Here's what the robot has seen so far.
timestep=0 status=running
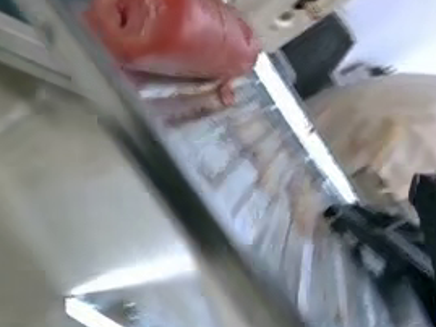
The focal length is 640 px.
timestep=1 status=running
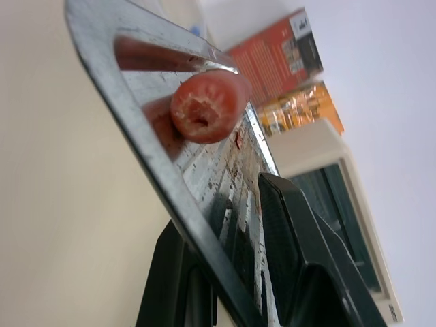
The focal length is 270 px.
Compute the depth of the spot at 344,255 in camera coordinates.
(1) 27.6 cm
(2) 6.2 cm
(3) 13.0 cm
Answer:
(2) 6.2 cm
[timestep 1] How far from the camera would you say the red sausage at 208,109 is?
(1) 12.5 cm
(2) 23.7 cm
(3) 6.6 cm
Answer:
(3) 6.6 cm
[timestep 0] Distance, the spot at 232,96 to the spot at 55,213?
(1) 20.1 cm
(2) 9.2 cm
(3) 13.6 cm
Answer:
(2) 9.2 cm
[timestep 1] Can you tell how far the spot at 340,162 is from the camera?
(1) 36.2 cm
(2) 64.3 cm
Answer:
(1) 36.2 cm
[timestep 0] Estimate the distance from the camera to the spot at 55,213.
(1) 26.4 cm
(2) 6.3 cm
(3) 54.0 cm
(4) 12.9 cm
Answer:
(1) 26.4 cm
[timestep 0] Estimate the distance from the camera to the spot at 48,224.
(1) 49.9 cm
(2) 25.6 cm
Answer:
(2) 25.6 cm
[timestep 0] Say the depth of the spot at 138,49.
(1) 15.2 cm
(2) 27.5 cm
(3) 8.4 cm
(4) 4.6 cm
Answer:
(1) 15.2 cm
